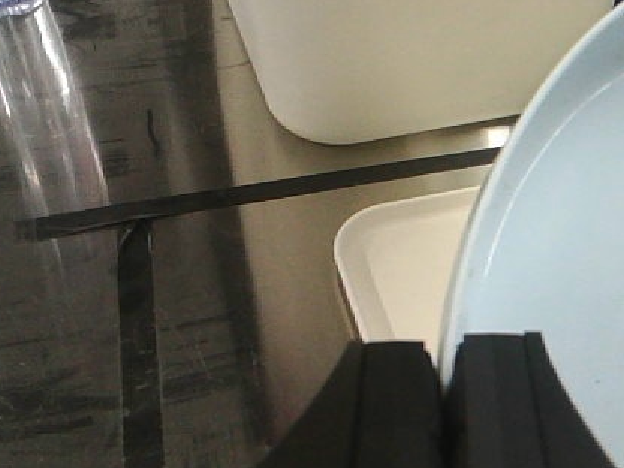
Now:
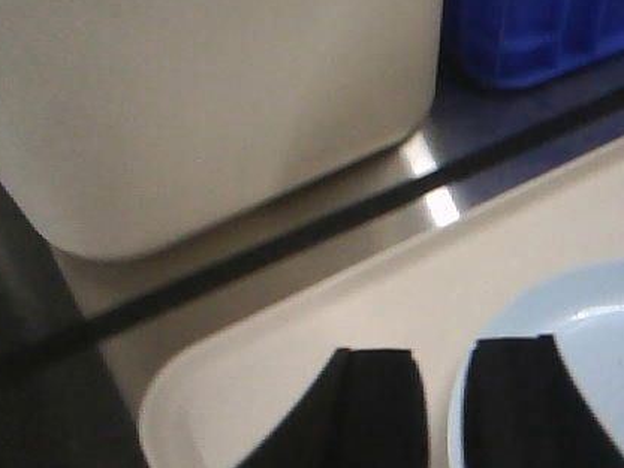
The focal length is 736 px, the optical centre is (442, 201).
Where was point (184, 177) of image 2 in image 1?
[391, 84]
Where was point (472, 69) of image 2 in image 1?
hidden
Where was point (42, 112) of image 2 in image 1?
[322, 2]
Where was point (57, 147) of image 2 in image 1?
[321, 33]
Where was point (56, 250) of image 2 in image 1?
[275, 129]
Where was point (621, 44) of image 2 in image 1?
out of view
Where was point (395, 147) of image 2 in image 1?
hidden
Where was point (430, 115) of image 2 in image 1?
hidden
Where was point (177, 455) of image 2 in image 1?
[357, 272]
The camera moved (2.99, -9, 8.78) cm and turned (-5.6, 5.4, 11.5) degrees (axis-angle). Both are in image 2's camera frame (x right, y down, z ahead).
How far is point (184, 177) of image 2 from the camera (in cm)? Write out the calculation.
Same point in image 1: (391, 84)
Lens distortion: small
With the camera's turn undone = (391, 84) rotated by (5.6, -5.4, -11.5) degrees = (289, 27)
Disparity in y = 27 - 177 = -150 px
Pixels from centre = 27 - 201 = -174 px
Depth = (focal length * move down - pixels from centre * move ahead) / disparity = (736 * (-9) - (-174) * 8.78) / (-150) = (-6624 - (-1527.72)) / (-150) = -5096.28 / (-150) = 34.0 cm
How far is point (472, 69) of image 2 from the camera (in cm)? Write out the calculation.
Same point in image 1: hidden, so can't triangulate
Depth ≈ 45.0 cm
